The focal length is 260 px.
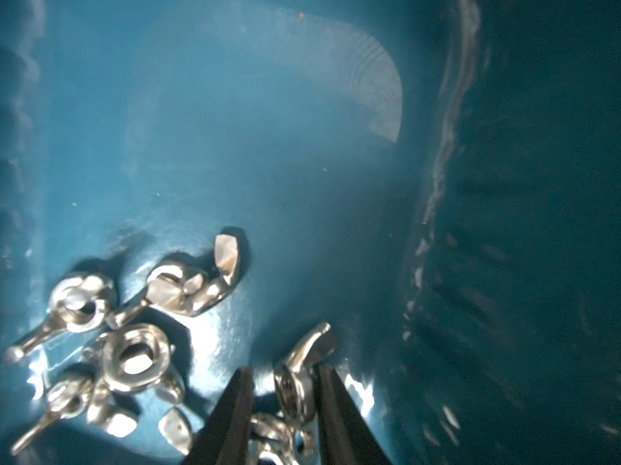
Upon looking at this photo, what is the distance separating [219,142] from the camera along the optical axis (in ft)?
0.276

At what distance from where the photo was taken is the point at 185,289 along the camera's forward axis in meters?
0.087

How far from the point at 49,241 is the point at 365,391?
0.127 meters

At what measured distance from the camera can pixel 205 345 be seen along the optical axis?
95 millimetres

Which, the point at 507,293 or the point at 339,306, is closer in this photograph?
the point at 507,293

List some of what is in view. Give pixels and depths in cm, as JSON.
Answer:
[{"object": "wing nut", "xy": [298, 383], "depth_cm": 8.8}, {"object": "storage box", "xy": [237, 140], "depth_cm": 8.5}]

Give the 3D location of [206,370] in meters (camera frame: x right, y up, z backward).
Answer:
(-0.040, -0.049, -0.097)

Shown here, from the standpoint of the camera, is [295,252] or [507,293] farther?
[295,252]

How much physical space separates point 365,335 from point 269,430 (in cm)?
4.8

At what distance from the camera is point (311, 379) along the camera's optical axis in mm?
90

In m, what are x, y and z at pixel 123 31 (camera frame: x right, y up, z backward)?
(-0.058, 0.058, -0.075)

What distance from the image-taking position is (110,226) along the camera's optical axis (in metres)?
0.084

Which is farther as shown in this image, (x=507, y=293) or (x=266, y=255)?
(x=266, y=255)

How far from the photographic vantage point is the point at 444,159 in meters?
0.094

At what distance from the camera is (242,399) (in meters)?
0.075

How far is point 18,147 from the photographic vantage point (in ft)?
0.241

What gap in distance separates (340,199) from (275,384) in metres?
0.069
